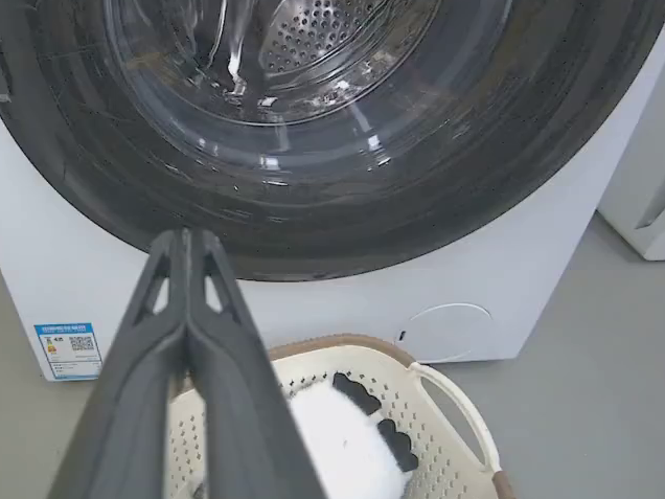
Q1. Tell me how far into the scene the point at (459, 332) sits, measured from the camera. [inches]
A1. 26.7 inches from the camera.

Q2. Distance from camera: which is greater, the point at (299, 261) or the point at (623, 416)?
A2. My answer is the point at (623, 416).

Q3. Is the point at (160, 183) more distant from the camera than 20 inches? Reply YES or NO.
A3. NO

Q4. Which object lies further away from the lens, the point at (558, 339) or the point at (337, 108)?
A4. The point at (558, 339) is the more distant one.

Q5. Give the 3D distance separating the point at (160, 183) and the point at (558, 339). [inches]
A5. I get 24.6 inches.

